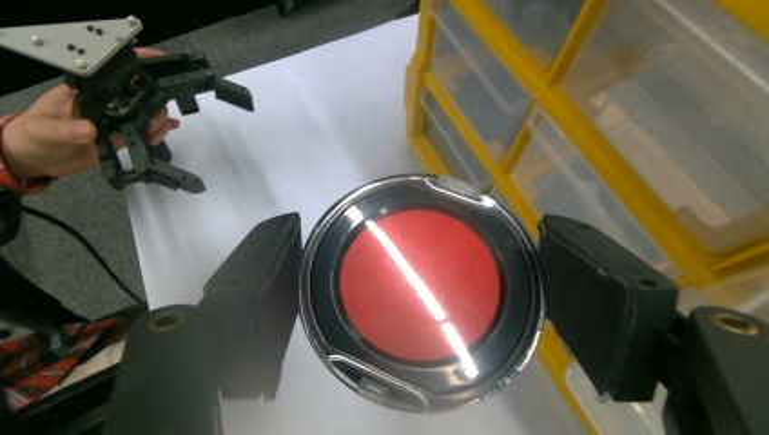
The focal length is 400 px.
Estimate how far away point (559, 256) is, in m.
0.086
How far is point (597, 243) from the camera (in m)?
0.083
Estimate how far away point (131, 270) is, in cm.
113.8
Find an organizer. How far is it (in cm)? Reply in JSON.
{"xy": [588, 102], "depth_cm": 20.3}
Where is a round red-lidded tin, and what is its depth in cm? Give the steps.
Location: (423, 309)
Edges: (300, 293), (541, 293)
Size in pixels = 541 - 300 = 241 px
True size: about 5.2 cm
Depth = focal length * true size / size in pixels = 400 * 5.2 / 241 = 8.6 cm
